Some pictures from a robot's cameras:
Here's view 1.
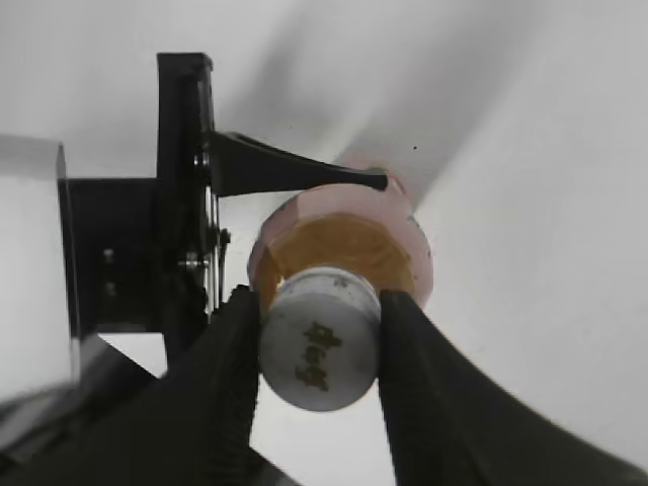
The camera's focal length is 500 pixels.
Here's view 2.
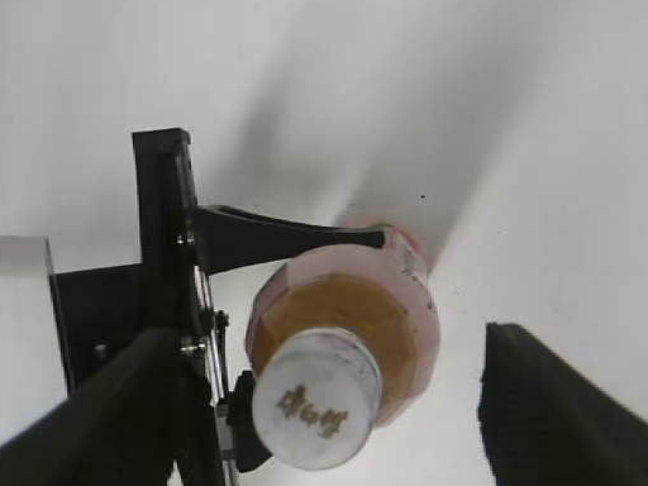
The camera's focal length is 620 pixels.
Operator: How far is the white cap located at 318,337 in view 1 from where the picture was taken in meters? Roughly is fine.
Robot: About 0.10 meters.
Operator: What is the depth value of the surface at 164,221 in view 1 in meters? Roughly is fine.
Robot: About 0.17 meters.
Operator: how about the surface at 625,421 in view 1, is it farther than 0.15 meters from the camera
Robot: Yes.
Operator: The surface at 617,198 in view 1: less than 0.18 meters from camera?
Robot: No.
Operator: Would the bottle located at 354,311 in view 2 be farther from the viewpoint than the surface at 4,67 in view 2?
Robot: No.
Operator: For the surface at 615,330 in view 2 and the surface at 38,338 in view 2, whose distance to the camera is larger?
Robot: The surface at 615,330 in view 2.
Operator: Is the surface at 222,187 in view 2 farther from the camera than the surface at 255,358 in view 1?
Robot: Yes.
